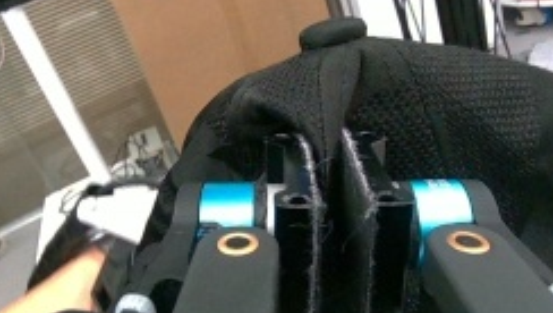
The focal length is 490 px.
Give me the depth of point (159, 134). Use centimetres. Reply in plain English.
Relative to the camera, point (159, 134) sits at a depth of 211.1 cm.
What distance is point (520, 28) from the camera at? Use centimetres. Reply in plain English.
Point (520, 28) sits 255.6 cm from the camera.
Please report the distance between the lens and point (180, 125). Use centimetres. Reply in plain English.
Point (180, 125) appears at a camera distance of 178.7 cm.
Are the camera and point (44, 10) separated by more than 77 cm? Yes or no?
yes
